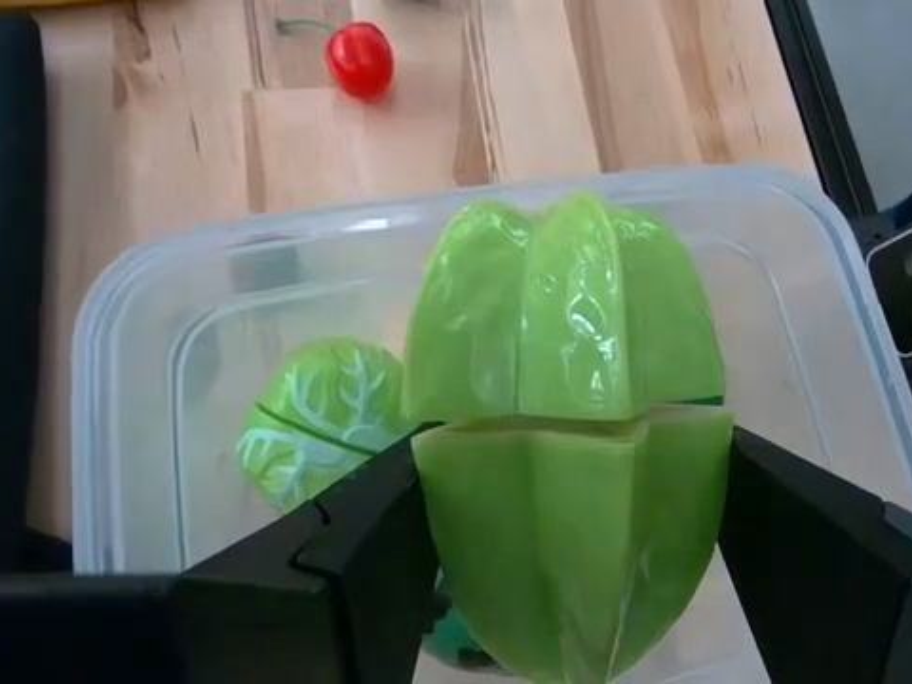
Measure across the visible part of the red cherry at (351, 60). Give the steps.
Actual span ≈ 2.4 cm
Opposite edges: (327, 60), (394, 60)
Apparent span = 394 − 327 = 67 px
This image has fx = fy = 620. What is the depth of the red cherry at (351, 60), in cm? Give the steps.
Depth = focal length × actual span ÷ apparent span = 620 × 2.4 ÷ 67 = 22.2 cm
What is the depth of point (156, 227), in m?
0.212
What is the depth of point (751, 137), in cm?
25.9
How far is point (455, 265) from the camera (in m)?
0.090
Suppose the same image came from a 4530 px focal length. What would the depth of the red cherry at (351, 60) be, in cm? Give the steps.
Depth = focal length × actual span ÷ apparent span = 4530 × 2.4 ÷ 67 = 162.3 cm
